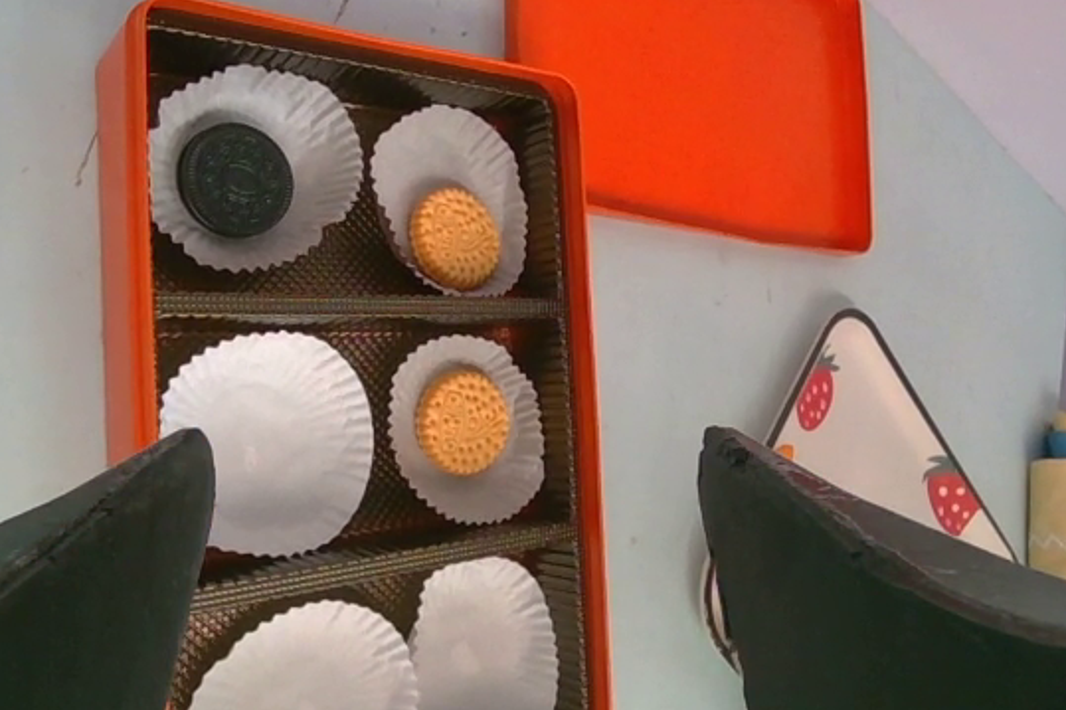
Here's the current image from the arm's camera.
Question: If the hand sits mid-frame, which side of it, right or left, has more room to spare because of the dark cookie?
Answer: right

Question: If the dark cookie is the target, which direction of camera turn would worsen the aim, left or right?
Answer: right

